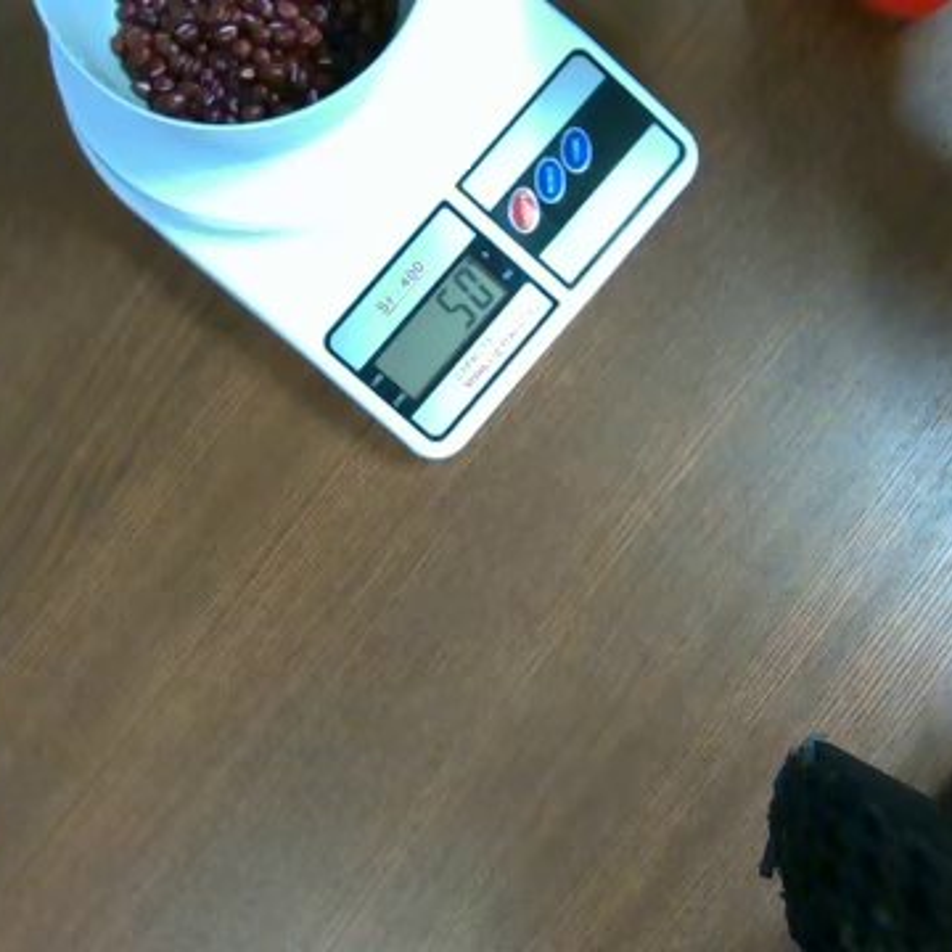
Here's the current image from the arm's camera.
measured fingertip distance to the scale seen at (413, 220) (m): 0.243
